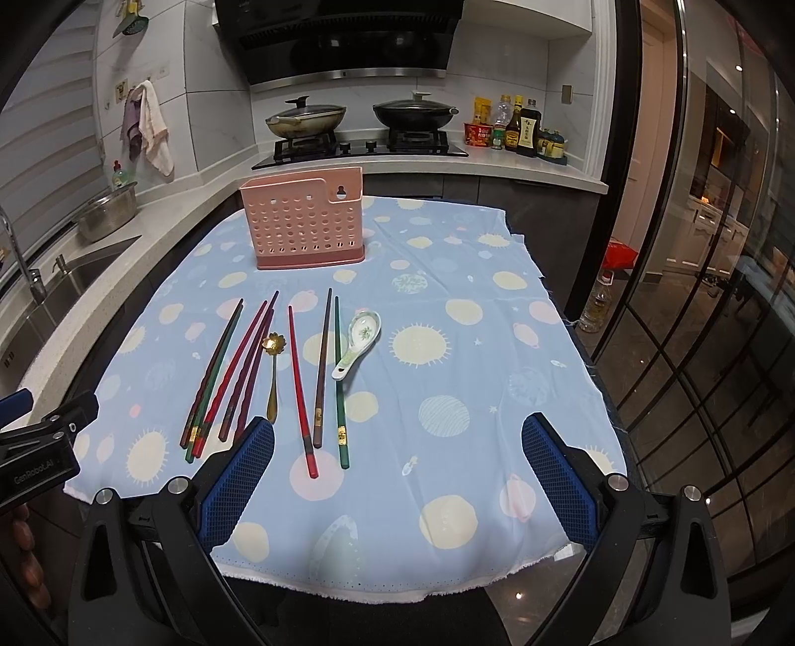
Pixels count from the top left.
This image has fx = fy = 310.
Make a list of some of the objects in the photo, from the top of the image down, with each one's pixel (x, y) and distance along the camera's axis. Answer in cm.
1. black wok: [417, 114]; 89.4 cm
2. dark sauce bottle: [530, 118]; 96.1 cm
3. black gas stove: [435, 143]; 101.6 cm
4. pink plastic basket: [303, 219]; 42.5 cm
5. white ceramic spoon: [365, 327]; 36.7 cm
6. gold spoon: [274, 344]; 33.9 cm
7. green chopstick: [197, 422]; 26.2 cm
8. red chopstick: [198, 445]; 24.2 cm

